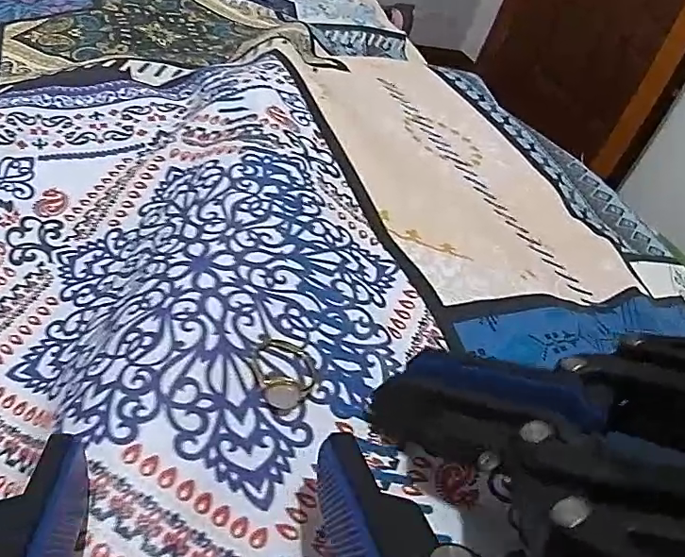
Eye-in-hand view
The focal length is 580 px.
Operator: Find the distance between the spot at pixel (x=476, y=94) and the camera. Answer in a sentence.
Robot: Along the camera's viewing axis, the spot at pixel (x=476, y=94) is 42 cm out.
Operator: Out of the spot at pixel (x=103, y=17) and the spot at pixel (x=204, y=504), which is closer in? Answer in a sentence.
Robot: Of the spot at pixel (x=103, y=17) and the spot at pixel (x=204, y=504), the camera is closer to the spot at pixel (x=204, y=504).
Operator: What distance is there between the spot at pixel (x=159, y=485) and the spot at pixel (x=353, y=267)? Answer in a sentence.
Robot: The actual distance between the spot at pixel (x=159, y=485) and the spot at pixel (x=353, y=267) is close to 10 cm.
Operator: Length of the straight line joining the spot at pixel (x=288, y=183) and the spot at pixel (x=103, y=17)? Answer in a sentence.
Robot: The distance separating the spot at pixel (x=288, y=183) and the spot at pixel (x=103, y=17) is roughly 28 cm.
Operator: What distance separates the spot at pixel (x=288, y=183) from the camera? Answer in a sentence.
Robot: The distance from the camera to the spot at pixel (x=288, y=183) is 21 cm.
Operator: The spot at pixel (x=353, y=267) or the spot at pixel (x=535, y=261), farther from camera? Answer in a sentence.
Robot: Given the spot at pixel (x=353, y=267) and the spot at pixel (x=535, y=261), the farther one from the lens is the spot at pixel (x=535, y=261).
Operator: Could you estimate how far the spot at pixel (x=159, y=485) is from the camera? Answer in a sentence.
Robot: The depth of the spot at pixel (x=159, y=485) is 12 cm.
